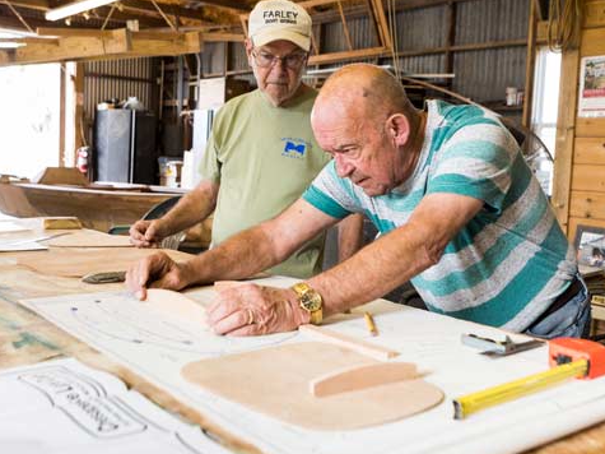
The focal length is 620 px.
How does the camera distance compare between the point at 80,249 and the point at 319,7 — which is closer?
the point at 80,249

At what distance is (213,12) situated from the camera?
11.7m

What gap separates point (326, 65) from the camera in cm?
1038

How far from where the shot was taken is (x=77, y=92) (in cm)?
885

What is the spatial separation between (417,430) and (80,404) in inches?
15.6

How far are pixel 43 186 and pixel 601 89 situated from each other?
4.00m

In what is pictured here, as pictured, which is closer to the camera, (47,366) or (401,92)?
(47,366)

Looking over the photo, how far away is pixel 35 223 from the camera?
105 inches

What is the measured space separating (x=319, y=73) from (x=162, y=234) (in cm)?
690

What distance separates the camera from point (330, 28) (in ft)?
34.9

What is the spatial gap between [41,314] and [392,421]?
2.49 feet

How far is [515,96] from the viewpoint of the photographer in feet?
25.9

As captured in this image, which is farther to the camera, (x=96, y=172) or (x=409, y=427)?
(x=96, y=172)

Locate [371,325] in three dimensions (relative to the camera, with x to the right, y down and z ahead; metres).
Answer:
(0.13, 0.18, 1.17)

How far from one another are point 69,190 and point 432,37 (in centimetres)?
635

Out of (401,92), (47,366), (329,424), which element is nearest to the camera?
(329,424)

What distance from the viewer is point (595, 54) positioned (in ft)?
10.2

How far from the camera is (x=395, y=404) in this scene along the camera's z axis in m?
0.76

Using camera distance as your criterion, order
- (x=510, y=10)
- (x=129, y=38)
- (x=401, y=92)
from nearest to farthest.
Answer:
1. (x=401, y=92)
2. (x=129, y=38)
3. (x=510, y=10)

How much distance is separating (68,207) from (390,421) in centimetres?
446

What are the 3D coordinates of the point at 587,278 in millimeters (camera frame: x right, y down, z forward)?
(1307, 232, 2875)

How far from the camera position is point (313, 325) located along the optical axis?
1170 millimetres

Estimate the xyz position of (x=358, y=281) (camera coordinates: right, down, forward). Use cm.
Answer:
(11, 11, 127)
